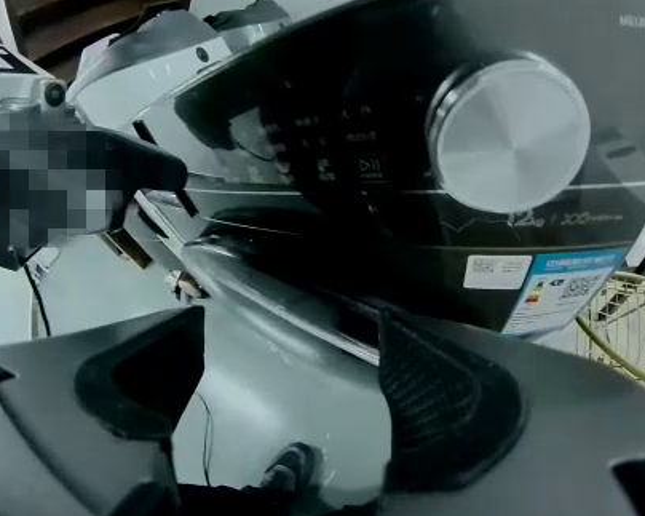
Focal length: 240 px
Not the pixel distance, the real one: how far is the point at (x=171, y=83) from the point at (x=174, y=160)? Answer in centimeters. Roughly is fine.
51
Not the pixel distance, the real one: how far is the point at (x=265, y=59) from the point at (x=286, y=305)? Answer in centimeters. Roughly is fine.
19
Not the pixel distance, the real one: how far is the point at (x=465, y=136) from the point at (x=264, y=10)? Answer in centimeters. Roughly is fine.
130
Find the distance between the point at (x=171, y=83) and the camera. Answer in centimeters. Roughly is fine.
42
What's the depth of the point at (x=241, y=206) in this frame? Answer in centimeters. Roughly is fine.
20
